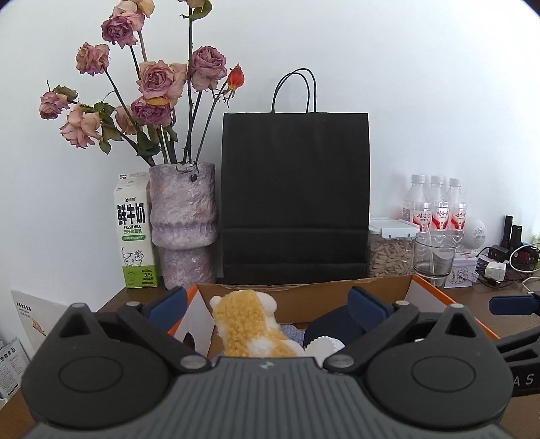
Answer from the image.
point (399, 309) range from camera	8.7cm
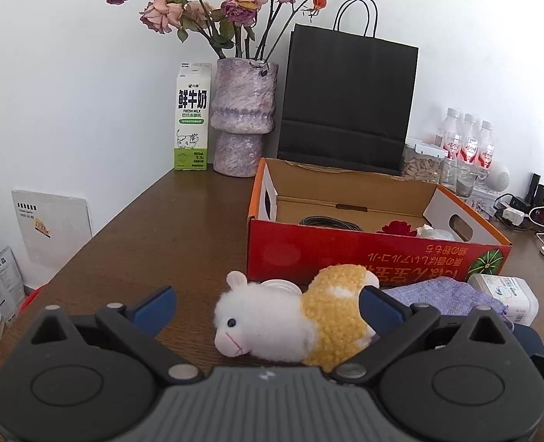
point (470, 297) range from camera	22.4cm
